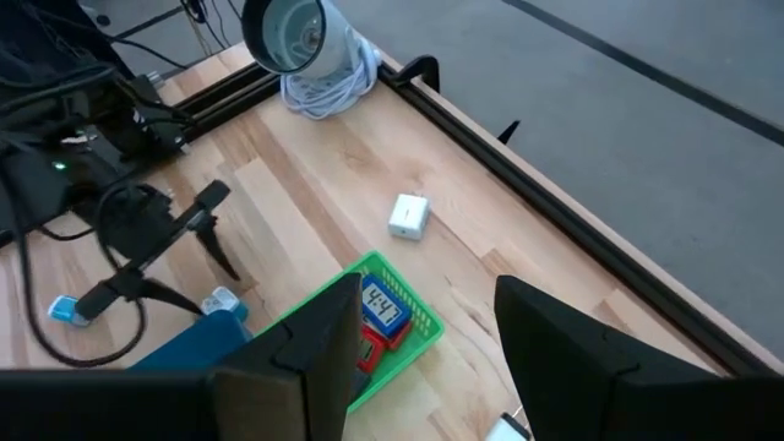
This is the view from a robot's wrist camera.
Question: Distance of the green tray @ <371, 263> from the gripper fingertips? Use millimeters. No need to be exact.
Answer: It measures 312 mm.

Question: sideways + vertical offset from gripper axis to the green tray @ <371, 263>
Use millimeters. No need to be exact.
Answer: Go 34 mm to the left and 131 mm down.

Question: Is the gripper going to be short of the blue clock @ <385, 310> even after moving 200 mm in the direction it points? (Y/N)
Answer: Y

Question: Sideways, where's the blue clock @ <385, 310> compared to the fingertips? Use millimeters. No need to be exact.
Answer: Something like 19 mm to the left.

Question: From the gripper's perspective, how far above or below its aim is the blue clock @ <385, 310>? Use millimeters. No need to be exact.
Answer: Should be 171 mm down.

